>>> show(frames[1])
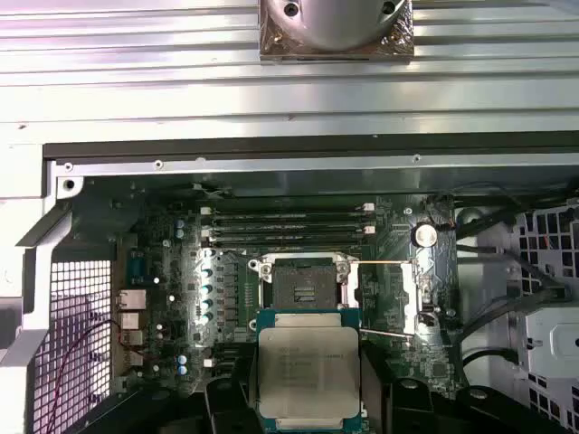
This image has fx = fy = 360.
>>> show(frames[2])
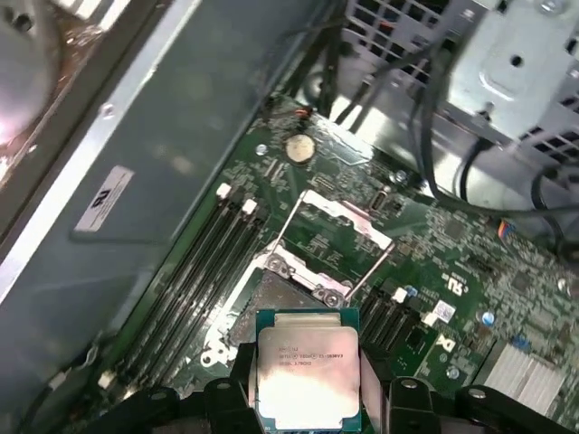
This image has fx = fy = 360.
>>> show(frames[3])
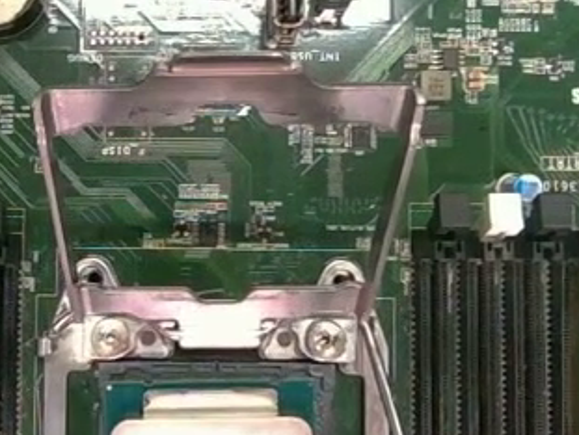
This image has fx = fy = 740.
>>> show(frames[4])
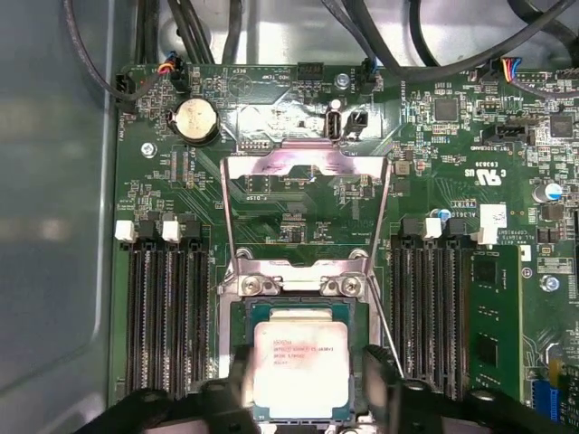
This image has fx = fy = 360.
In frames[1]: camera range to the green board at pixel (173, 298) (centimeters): 32.6
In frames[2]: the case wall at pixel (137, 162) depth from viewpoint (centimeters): 15.4
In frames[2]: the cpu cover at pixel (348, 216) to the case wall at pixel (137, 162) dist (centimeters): 14.9
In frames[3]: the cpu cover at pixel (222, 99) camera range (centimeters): 16.7
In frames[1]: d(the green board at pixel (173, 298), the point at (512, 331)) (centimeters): 32.1
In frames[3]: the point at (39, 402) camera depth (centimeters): 15.7
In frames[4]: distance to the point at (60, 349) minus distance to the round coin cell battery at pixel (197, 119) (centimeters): -3.4
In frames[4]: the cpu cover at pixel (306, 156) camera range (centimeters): 17.5
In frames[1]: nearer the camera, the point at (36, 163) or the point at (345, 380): point at (345, 380)
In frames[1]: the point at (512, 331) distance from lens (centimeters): 34.0
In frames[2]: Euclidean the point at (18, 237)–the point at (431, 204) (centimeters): 23.5
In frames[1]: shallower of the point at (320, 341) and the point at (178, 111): point at (320, 341)
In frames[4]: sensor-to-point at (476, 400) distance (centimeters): 10.6
